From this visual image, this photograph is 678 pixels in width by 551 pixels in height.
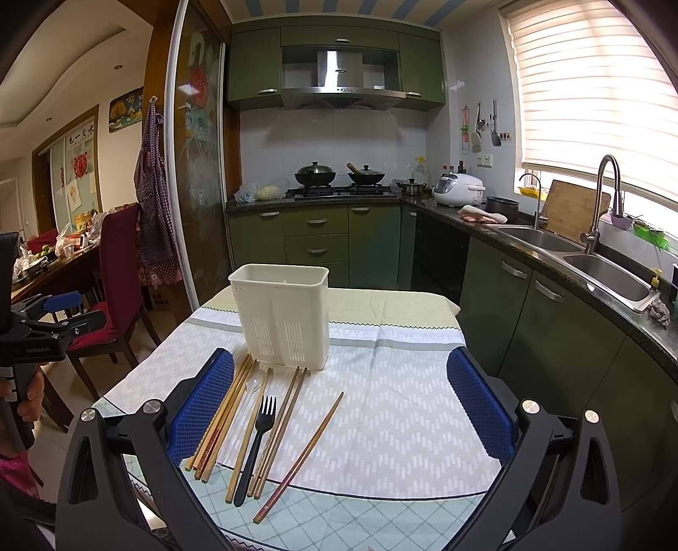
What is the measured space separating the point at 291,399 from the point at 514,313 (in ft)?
2.673

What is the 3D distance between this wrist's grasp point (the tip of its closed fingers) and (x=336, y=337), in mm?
362

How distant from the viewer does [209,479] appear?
8.47 inches

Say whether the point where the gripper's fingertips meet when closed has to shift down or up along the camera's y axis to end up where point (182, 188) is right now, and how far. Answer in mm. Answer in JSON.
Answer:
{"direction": "up", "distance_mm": 493}

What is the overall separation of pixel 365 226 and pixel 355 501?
1797mm

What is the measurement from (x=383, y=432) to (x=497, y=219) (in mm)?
1112

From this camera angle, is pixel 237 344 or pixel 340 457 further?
pixel 237 344

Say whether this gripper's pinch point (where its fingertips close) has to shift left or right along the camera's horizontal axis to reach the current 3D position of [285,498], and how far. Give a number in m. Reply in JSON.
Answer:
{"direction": "left", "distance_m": 0.056}

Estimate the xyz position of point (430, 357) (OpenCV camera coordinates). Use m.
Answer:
(0.163, 0.134, 0.417)

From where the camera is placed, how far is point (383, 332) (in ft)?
1.611

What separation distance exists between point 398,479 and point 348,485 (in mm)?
57

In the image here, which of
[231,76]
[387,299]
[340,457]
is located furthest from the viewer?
[231,76]

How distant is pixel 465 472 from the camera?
21.7 cm

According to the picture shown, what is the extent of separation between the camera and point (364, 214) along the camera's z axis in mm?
1839

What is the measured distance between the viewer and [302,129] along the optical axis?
2009 mm

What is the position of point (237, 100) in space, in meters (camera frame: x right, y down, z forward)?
(-0.744, -1.355, 1.520)

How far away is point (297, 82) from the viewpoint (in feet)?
5.971

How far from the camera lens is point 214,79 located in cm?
125.1

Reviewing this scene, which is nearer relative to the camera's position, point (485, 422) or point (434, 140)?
point (485, 422)

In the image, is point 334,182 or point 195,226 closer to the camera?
point 195,226

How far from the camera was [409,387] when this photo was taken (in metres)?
0.360

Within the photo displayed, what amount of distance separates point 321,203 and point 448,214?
89.1cm

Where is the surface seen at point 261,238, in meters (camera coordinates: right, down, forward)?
(-0.546, -0.303, 1.831)

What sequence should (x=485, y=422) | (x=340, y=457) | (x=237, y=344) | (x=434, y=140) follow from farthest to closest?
(x=434, y=140), (x=237, y=344), (x=340, y=457), (x=485, y=422)

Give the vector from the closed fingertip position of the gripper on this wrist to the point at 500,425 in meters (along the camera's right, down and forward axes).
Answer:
(0.051, 0.010, -0.068)

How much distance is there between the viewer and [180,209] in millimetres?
1065

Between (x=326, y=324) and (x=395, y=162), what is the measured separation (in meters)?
2.237
